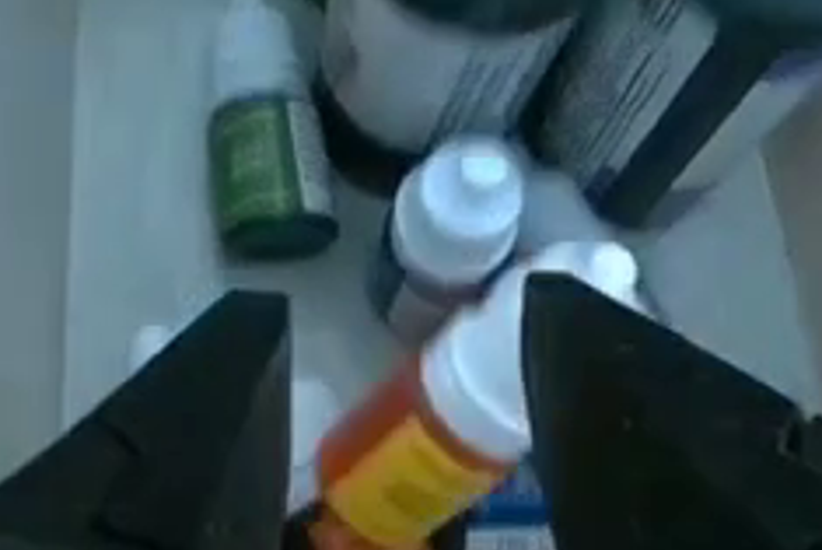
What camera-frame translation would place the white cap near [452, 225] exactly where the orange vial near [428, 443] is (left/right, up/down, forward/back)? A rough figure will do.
1 cm to the left / 2 cm down / 2 cm back

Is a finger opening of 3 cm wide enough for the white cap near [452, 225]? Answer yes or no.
yes

